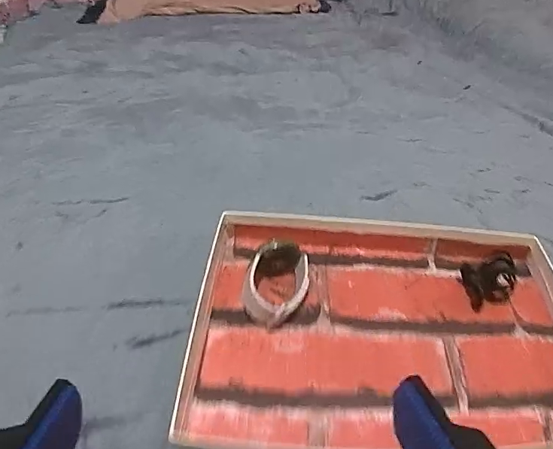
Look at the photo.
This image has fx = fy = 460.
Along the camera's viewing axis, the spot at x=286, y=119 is 27 inches out.
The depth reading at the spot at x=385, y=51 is 41 inches.
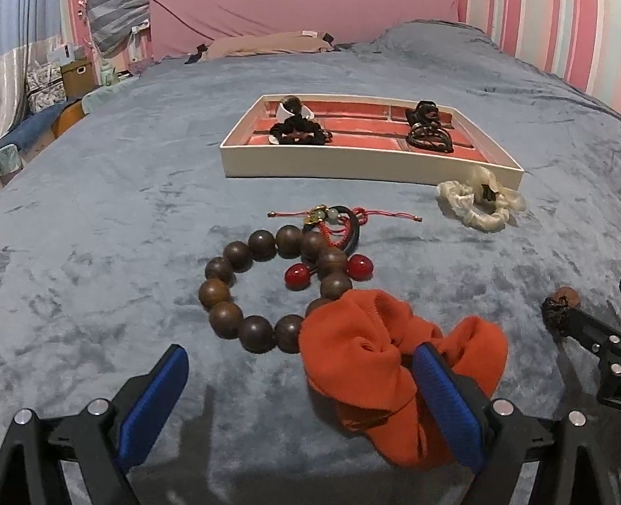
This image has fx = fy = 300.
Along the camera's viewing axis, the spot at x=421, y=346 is 4 inches out.
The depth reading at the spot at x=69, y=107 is 47 inches.
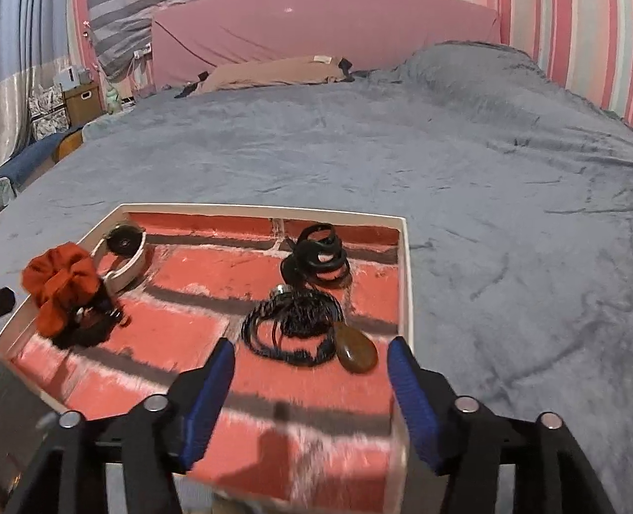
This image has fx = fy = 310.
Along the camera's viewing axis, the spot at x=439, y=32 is 49 inches out.
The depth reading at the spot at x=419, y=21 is 49 inches.
